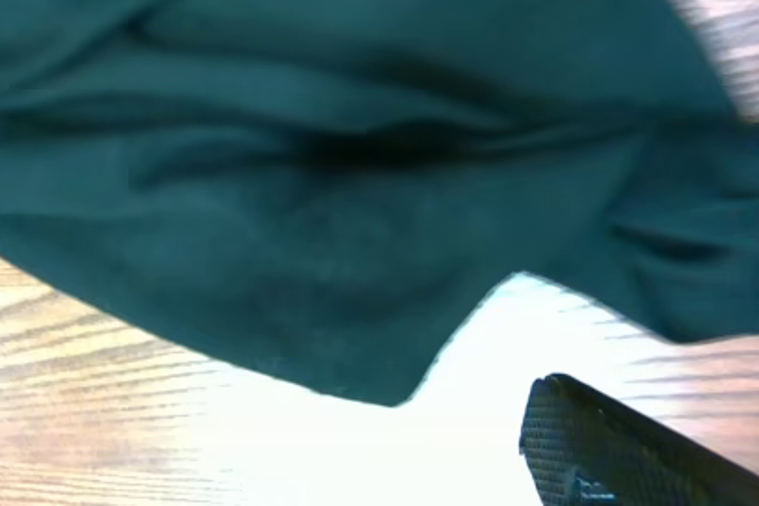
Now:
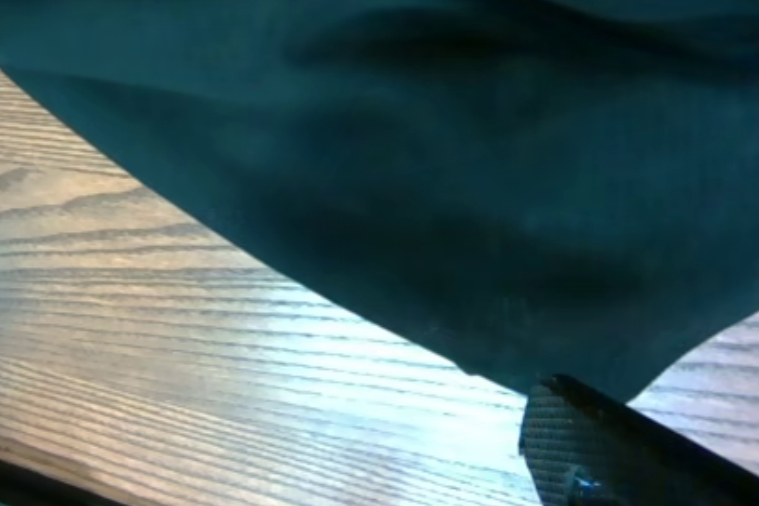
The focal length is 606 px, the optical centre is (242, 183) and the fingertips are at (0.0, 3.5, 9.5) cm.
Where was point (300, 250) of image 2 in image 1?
[176, 319]
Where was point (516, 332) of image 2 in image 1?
[330, 352]
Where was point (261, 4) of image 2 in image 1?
[111, 148]
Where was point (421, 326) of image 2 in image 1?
[268, 361]
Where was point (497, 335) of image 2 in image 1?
[318, 358]
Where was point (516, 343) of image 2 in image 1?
[331, 361]
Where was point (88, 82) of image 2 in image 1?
out of view
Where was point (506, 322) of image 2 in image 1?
[322, 347]
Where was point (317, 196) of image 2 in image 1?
[180, 276]
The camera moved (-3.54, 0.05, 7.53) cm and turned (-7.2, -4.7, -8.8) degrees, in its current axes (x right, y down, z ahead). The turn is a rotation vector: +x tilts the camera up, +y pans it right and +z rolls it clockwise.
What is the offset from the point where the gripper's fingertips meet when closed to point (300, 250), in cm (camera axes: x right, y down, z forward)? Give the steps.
Match in image 1: (176, 319)
Lens distortion: small
Corrected for the turn = (176, 319) rotated by (7.2, 4.7, 8.8) degrees = (213, 233)
Parallax in x = 213 − 300 = -87 px
Pixels from centre = 213 − 242 = -29 px
Depth = (focal length × move right − pixels from centre × move ahead) ÷ parallax = (606 × (-3.54) − (-29) × 7.53) ÷ (-87) = (-2145.24 − (-218.37)) ÷ (-87) = -1926.87 ÷ (-87) = 22.1 cm
Right of the camera = (x − centre x) × depth ÷ focal length = (300 − 242) × 22.1 ÷ 606 = 2.1 cm
Down from the camera = (y − centre y) × depth ÷ focal length = (250 − 183) × 22.1 ÷ 606 = 2.4 cm
From the fingertips = (right, down, depth) − fingertips = (2.1, 2.4, 22.1) − (0.0, 3.5, 9.5) = (2.1, -1.1, 12.6) cm
Between the fingers? no
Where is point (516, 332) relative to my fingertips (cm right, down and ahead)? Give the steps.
Match in image 1: (330, 352)
Lens distortion: small
Corrected for the turn = (330, 352) rotated by (7.2, 4.7, 8.8) degrees = (357, 289)
Parallax in x = 357 − 516 = -159 px
Pixels from centre = 357 − 242 = 115 px
Depth = (focal length × move right − pixels from centre × move ahead) ÷ parallax = (606 × (-3.54) − 115 × 7.53) ÷ (-159) = (-2145.24 − 865.95) ÷ (-159) = -3011.19 ÷ (-159) = 18.9 cm
Right of the camera = (x − centre x) × depth ÷ focal length = (516 − 242) × 18.9 ÷ 606 = 8.5 cm
Down from the camera = (y − centre y) × depth ÷ focal length = (332 − 183) × 18.9 ÷ 606 = 4.6 cm
From the fingertips = (right, down, depth) − fingertips = (8.5, 4.6, 18.9) − (0.0, 3.5, 9.5) = (8.5, 1.1, 9.4) cm
Between the fingers? no
